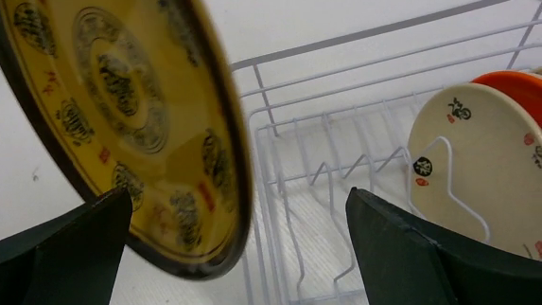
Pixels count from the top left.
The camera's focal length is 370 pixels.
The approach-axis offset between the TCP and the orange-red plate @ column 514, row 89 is 10.5 centimeters.
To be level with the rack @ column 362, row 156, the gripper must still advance 15.1 centimeters.
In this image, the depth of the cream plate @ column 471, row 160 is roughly 27.0 centimeters.
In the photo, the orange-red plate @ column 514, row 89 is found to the right of the gripper.
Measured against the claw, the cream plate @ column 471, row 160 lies right.
